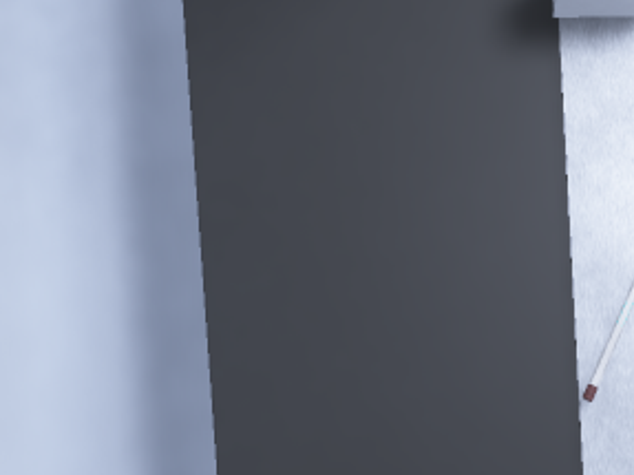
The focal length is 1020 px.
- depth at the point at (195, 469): 107 cm
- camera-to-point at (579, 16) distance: 73 cm
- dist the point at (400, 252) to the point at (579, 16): 22 cm
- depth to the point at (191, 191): 119 cm
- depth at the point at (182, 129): 119 cm
